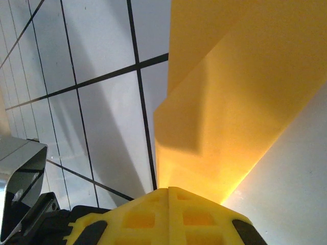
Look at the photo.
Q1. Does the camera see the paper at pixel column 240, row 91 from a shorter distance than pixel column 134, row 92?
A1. yep

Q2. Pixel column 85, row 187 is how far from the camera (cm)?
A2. 23.3 centimeters

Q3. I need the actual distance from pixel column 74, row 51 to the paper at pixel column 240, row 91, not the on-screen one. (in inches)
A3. 6.7 inches

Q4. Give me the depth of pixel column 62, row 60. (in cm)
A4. 21.2 centimeters

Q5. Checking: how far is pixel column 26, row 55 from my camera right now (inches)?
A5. 12.0 inches

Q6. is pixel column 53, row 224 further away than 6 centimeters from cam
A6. yep

